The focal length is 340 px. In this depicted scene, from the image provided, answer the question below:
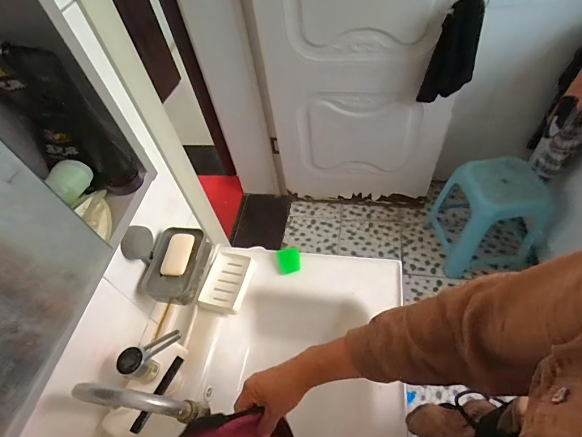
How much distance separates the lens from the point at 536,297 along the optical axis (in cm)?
32.9

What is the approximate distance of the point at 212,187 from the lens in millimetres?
1989

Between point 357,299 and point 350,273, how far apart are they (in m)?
0.055

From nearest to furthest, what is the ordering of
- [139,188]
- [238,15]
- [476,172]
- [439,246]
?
[139,188] → [238,15] → [476,172] → [439,246]

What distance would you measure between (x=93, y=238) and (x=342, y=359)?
0.340 m

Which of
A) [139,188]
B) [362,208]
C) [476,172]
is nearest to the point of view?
[139,188]

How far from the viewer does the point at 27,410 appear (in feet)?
0.889

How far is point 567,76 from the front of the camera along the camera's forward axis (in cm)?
115.3

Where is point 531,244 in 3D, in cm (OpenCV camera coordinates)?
(98.9, 10.6, 140.7)

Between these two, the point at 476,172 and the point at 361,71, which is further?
the point at 476,172

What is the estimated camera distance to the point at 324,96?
4.468 feet

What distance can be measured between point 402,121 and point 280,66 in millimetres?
544

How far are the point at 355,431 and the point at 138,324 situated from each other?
445 millimetres

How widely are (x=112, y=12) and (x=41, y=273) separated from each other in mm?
436

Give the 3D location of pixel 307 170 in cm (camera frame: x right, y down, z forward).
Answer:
(7.8, -23.1, 164.8)

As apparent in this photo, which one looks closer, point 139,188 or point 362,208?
point 139,188

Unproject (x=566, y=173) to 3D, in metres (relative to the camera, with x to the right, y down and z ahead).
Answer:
(0.948, -0.155, 1.179)

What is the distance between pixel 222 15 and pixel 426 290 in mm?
1425

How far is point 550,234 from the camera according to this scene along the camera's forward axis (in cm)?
134.2

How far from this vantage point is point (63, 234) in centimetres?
28.7

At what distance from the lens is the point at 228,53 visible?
1.445 m

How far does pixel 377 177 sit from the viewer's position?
1.646m
